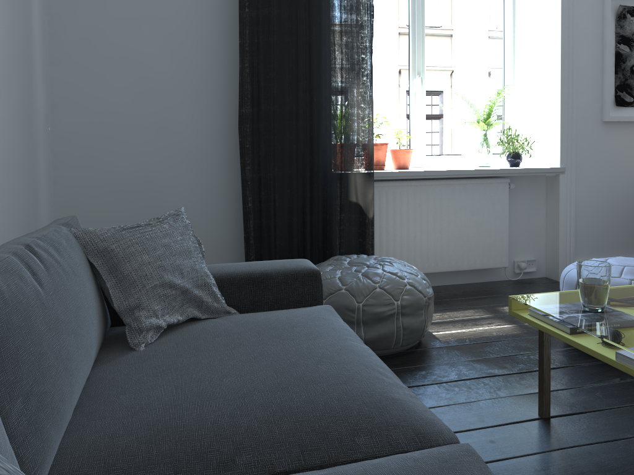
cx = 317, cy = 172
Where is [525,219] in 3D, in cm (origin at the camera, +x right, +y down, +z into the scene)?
(143, 32, 373)

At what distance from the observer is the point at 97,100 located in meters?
2.94

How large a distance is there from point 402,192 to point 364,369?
85.7 inches

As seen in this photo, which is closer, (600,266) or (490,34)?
(600,266)

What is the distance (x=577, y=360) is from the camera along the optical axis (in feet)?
7.56

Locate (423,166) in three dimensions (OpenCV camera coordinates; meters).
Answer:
(0.77, -0.05, 3.93)

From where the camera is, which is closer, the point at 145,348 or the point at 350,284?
the point at 145,348

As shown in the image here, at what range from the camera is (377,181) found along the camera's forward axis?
3.42m

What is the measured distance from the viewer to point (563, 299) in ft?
24.2

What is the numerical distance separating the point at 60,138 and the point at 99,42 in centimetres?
55

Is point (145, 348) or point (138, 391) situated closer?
point (138, 391)

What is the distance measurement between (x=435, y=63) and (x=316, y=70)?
1220mm

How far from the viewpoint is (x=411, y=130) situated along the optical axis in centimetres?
390

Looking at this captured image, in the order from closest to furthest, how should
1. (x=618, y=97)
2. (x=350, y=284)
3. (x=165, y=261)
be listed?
1. (x=165, y=261)
2. (x=350, y=284)
3. (x=618, y=97)

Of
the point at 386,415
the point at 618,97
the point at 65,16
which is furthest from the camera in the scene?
the point at 618,97

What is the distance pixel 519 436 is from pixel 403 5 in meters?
2.94

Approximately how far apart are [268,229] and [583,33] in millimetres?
2496

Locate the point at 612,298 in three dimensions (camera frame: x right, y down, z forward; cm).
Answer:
(363, 155, 669)

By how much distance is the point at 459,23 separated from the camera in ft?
13.0

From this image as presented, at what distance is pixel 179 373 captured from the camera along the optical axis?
1.29m

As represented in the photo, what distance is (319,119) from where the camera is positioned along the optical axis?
3112 millimetres

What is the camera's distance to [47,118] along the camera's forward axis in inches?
112

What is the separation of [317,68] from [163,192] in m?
1.11
